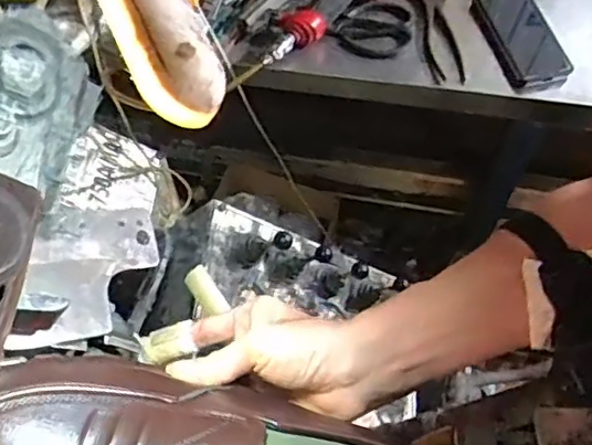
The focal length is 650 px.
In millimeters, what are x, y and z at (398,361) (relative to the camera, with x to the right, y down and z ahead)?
(65, 89, 414)

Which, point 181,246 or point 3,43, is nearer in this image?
point 3,43

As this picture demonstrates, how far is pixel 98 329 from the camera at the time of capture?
431 mm

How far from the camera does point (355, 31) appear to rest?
947 mm

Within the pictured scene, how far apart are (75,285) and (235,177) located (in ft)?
3.354

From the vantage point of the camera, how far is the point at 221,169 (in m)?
1.599

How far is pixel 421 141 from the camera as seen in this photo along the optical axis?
4.750 feet

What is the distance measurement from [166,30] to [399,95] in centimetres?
78.4

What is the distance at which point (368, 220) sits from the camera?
5.350ft

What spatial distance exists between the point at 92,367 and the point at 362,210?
49.30 inches

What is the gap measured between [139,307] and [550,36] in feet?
2.167

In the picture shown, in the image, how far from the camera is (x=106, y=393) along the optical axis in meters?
0.370

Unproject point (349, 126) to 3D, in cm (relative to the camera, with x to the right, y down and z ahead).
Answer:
(12.0, -21.5, 145.0)

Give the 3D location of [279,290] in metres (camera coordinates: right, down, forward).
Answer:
(-0.020, 0.087, 0.820)

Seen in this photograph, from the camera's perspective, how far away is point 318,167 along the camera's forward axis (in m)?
1.526

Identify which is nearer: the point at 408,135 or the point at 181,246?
the point at 181,246

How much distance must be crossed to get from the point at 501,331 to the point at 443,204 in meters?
1.137

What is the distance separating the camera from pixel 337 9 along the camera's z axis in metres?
0.956

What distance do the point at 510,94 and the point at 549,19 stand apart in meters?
0.135

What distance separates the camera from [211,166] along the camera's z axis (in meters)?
1.589

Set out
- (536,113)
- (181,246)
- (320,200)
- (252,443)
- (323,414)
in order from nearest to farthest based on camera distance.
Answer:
(252,443) → (323,414) → (181,246) → (536,113) → (320,200)

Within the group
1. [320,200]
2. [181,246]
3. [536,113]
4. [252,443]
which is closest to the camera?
[252,443]

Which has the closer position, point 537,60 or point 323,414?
point 323,414
